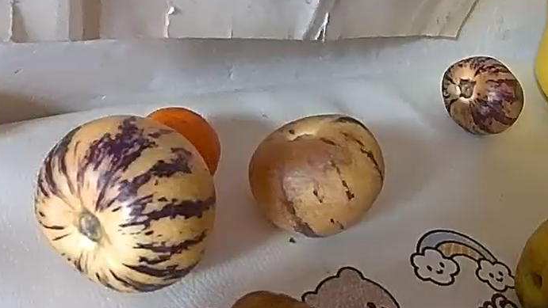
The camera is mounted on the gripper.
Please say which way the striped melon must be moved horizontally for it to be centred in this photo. Right
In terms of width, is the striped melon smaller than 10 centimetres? Yes
